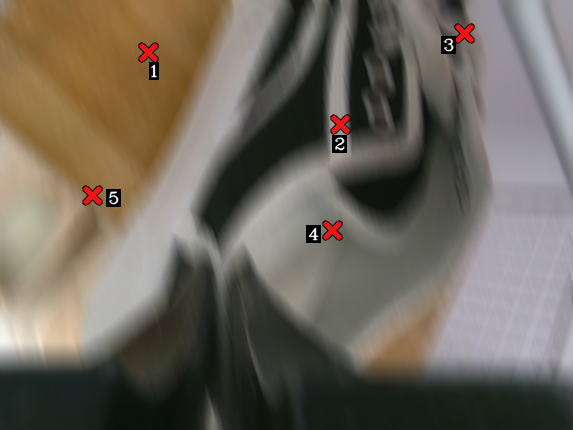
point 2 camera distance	15.5 centimeters
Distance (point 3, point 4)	7.9 centimeters
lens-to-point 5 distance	17.7 centimeters
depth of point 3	17.3 centimeters
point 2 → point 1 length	8.2 centimeters
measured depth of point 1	18.6 centimeters
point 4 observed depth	18.4 centimeters
